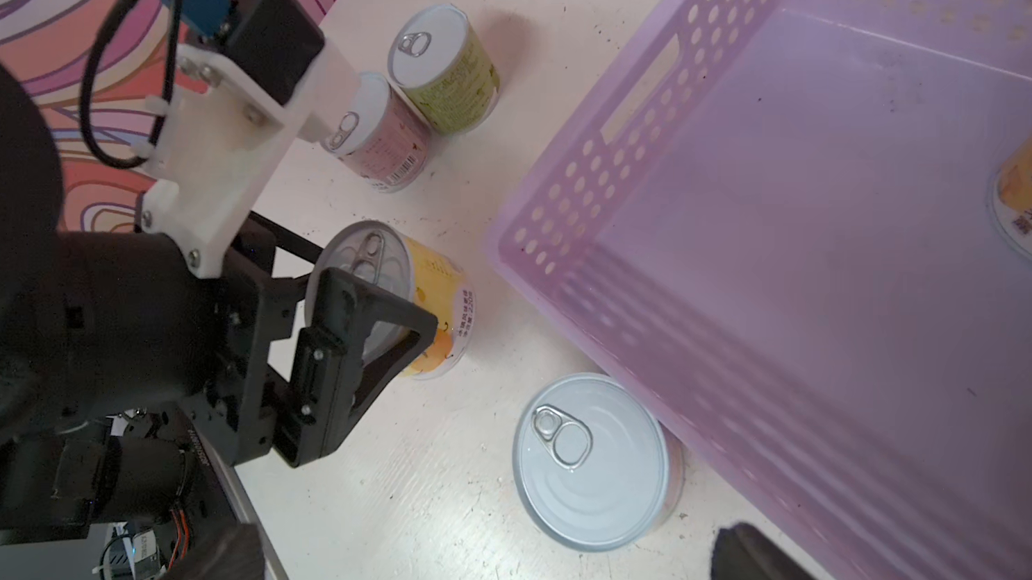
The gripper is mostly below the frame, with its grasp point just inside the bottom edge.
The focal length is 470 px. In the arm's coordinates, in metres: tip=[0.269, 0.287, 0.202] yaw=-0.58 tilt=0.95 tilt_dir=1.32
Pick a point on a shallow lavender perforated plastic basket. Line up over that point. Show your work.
Shallow lavender perforated plastic basket: at (578, 159)
Where the gripper would land: (621, 528)
Error right in the picture ~ -0.004 m
Error up in the picture ~ 0.178 m
Picture right, in the arm's axes = (cos(yaw), sin(yaw)) = (cos(-0.58), sin(-0.58)) = (0.836, -0.548)
Picture up, in the arm's axes = (-sin(yaw), cos(yaw)) = (0.548, 0.836)
Move = error right * picture right + error up * picture up = -0.004 * (0.836, -0.548) + 0.178 * (0.548, 0.836) = (0.094, 0.151) m
Goal = tip + move = (0.269, 0.287) + (0.094, 0.151) = (0.363, 0.438) m
Distance to move = sqrt(0.094**2 + 0.151**2) = 0.178 m
Lined up before the move (within 0.02 m)? 0.178 >= 0.02, so no
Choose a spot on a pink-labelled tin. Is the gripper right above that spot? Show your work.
Pink-labelled tin: at (591, 461)
Where the gripper would land: (621, 528)
Error right in the picture ~ -0.012 m
Error up in the picture ~ 0.026 m
Picture right, in the arm's axes = (cos(yaw), sin(yaw)) = (cos(-0.58), sin(-0.58)) = (0.836, -0.548)
Picture up, in the arm's axes = (-sin(yaw), cos(yaw)) = (0.548, 0.836)
Move = error right * picture right + error up * picture up = -0.012 * (0.836, -0.548) + 0.026 * (0.548, 0.836) = (0.004, 0.028) m
Goal = tip + move = (0.269, 0.287) + (0.004, 0.028) = (0.273, 0.315) m
Distance to move = sqrt(0.004**2 + 0.028**2) = 0.028 m
Lined up (within 0.02 m)? 0.028 >= 0.02, so no
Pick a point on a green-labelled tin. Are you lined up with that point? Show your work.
Green-labelled tin: at (450, 66)
Where the gripper would land: (621, 528)
Error right in the picture ~ -0.099 m
Error up in the picture ~ 0.295 m
Picture right, in the arm's axes = (cos(yaw), sin(yaw)) = (cos(-0.58), sin(-0.58)) = (0.836, -0.548)
Picture up, in the arm's axes = (-sin(yaw), cos(yaw)) = (0.548, 0.836)
Move = error right * picture right + error up * picture up = -0.099 * (0.836, -0.548) + 0.295 * (0.548, 0.836) = (0.079, 0.301) m
Goal = tip + move = (0.269, 0.287) + (0.079, 0.301) = (0.348, 0.588) m
Distance to move = sqrt(0.079**2 + 0.301**2) = 0.311 m
Lined up (within 0.02 m)? 0.311 >= 0.02, so no
